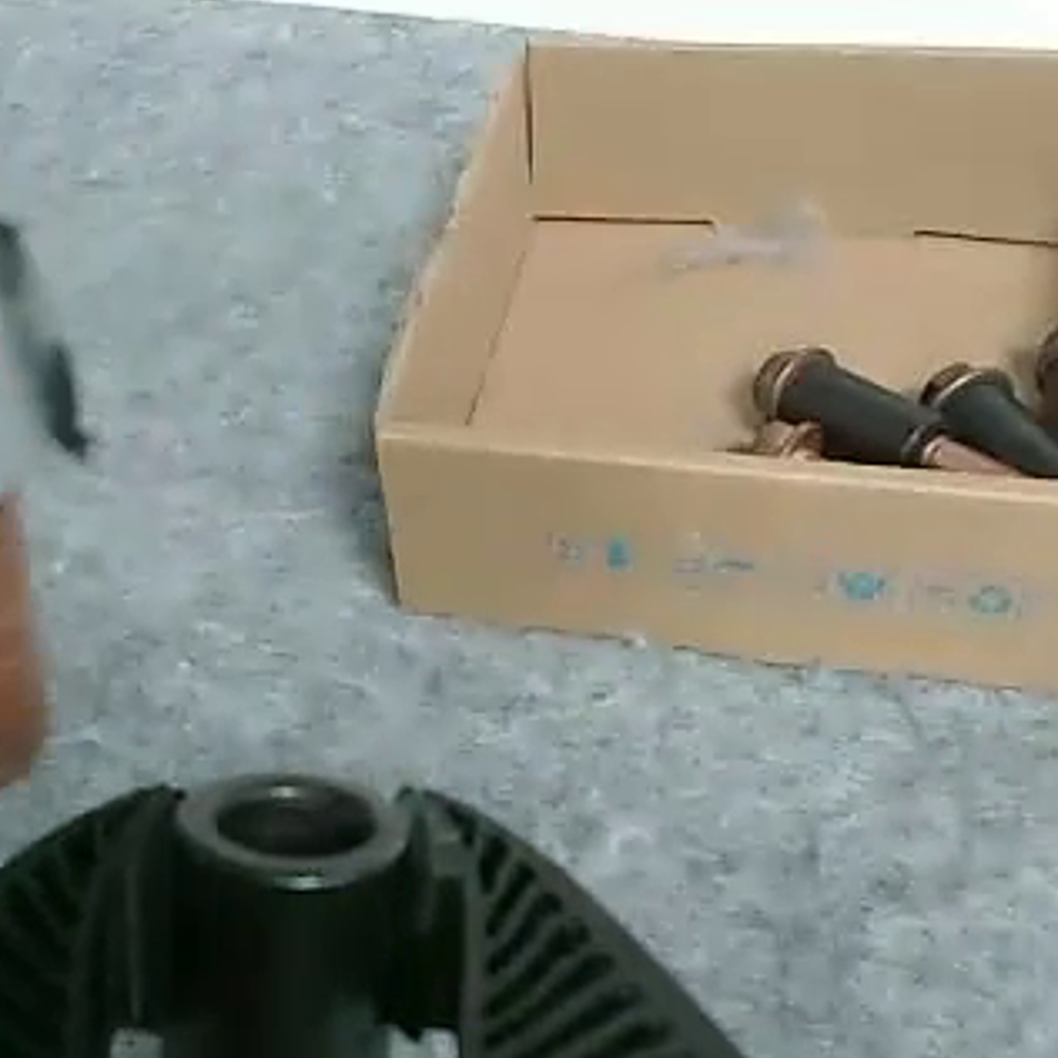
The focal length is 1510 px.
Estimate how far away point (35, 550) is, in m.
0.335
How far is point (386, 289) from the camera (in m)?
0.392
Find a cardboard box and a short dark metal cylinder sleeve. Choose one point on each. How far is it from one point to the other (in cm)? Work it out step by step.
Cardboard box: pixel (989, 192), depth ≈ 36.4 cm
Short dark metal cylinder sleeve: pixel (282, 865), depth ≈ 11.1 cm
Offset in the image plane ≈ 19.1 cm
Depth offset = 36.4 − 11.1 = 25.3 cm
Total distance = √(offset in the image plane² + depth offset²) = √(19.1² + 25.3²) = 31.7 cm
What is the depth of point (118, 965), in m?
0.108
